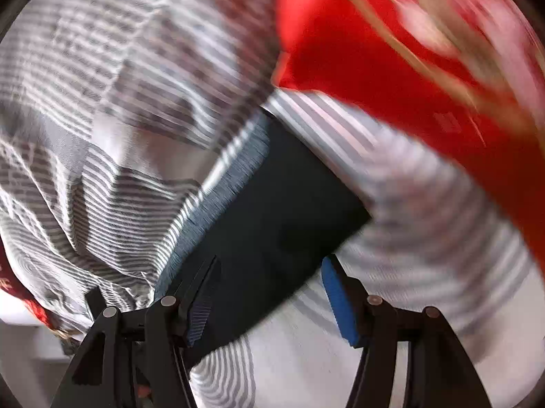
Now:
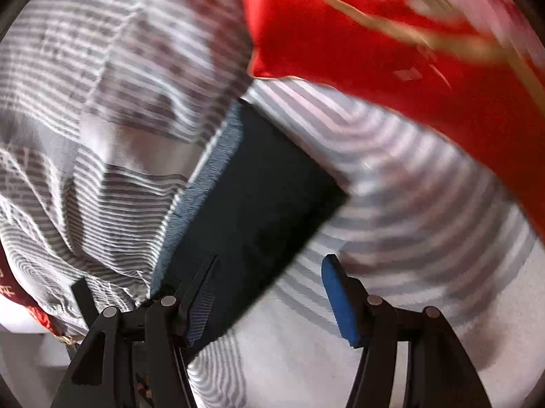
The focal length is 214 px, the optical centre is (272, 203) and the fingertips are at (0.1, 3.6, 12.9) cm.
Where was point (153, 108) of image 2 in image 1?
[172, 112]
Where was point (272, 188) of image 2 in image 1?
[297, 204]
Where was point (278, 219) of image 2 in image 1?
[300, 232]
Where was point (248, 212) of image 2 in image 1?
[269, 225]
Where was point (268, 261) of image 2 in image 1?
[289, 273]
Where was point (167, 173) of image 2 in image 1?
[180, 177]
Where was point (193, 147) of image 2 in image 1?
[210, 153]
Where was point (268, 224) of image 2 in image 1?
[289, 237]
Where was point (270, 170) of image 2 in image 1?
[295, 186]
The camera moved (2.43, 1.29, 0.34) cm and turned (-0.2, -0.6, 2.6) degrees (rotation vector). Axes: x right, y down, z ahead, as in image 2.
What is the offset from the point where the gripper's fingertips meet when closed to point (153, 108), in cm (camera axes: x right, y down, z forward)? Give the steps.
In image 1: (172, 112)
Lens distortion: too large to triangulate
Depth ≈ 19.8 cm
Right of the camera ≈ -13.5 cm
Down from the camera ≈ -10.7 cm
Offset = (right, down, depth) - fingertips = (-13.5, -10.7, 19.8) - (0.1, 3.6, 12.9) = (-13.6, -14.3, 6.9) cm
Would closing now pinch that exact spot? no
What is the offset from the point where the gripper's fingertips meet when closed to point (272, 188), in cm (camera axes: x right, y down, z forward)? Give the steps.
In image 1: (297, 204)
Lens distortion: small
With the camera's turn undone = (297, 204) rotated by (0.2, 0.6, -2.6) degrees = (299, 202)
Shift in x = 299 - 272 = 27 px
Pixels from centre = 299 - 272 = 27 px
Depth = (focal length · move right - pixels from centre · move ahead) / shift = (214 · 2.43 - 27 · 0.34) / 27 = (520.02 - 9.18) / 27 = 510.84 / 27 = 18.9 cm
Right of the camera = (x - centre x) · depth / focal length = (272 - 272) · 18.9 / 214 = 0.0 cm
Down from the camera = (y - centre y) · depth / focal length = (188 - 203) · 18.9 / 214 = -1.3 cm
Offset = (right, down, depth) - fingertips = (0.0, -1.3, 18.9) - (0.1, 3.6, 12.9) = (-0.1, -4.9, 6.0) cm
Would closing now pinch that exact spot? no
